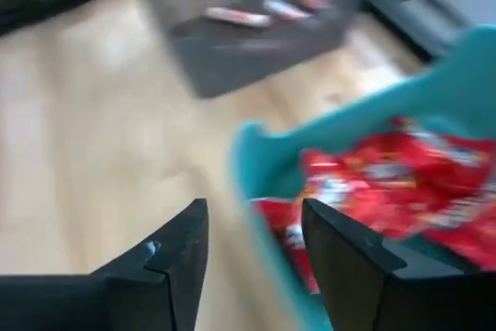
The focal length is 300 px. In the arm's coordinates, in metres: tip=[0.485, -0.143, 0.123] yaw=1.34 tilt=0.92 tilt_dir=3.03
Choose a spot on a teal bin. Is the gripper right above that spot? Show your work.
Teal bin: pixel (466, 99)
Spot straight below the gripper: (276, 277)
Gap right in the image ~ 0.151 m
Gap up in the image ~ 0.116 m
Image right, in the arm's axes = (cos(yaw), sin(yaw)) = (cos(1.34), sin(1.34)) = (0.229, 0.973)
Image up, in the arm's axes = (-sin(yaw), cos(yaw)) = (-0.973, 0.229)
Move = gap right * image right + gap up * image up = 0.151 * (0.229, 0.973) + 0.116 * (-0.973, 0.229) = (-0.078, 0.173) m
Goal = tip + move = (0.485, -0.143) + (-0.078, 0.173) = (0.407, 0.030) m
Length of the move = sqrt((-0.078)**2 + 0.173**2) = 0.190 m
Lined up (within 0.02 m)? 0.190 >= 0.02, so no
